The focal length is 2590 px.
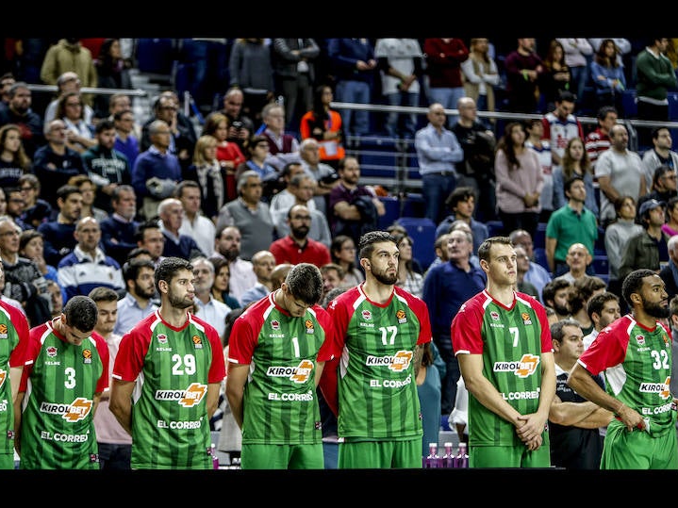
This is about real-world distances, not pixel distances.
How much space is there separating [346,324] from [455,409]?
2.40 m

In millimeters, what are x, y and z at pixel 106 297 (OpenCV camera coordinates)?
(-1550, 289, 17248)

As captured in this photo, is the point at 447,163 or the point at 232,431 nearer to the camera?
the point at 232,431

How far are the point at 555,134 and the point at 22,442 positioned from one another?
14631 mm

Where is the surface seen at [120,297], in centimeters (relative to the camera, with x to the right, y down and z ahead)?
(-171, 34, 2031)

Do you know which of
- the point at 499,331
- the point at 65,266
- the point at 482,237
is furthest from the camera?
the point at 482,237

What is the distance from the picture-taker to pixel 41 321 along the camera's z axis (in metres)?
19.7

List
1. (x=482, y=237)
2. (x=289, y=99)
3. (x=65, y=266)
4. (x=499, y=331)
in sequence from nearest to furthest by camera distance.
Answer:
(x=499, y=331) → (x=65, y=266) → (x=482, y=237) → (x=289, y=99)

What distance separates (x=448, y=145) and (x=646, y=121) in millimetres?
5204

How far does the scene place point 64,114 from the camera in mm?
26390

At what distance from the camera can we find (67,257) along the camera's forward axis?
70.7ft

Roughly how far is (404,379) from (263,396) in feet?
2.99

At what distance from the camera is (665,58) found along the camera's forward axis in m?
32.3

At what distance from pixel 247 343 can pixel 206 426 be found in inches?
22.7

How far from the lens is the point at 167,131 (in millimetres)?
25606

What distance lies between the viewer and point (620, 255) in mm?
26161

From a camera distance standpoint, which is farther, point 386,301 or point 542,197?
point 542,197

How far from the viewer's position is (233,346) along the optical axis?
16.0 metres

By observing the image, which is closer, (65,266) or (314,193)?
(65,266)

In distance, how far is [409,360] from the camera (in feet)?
53.5

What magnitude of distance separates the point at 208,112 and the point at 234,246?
9125 mm

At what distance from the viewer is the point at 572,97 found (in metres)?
29.9

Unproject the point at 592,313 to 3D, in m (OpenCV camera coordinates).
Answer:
(1.84, 0.43, 18.88)
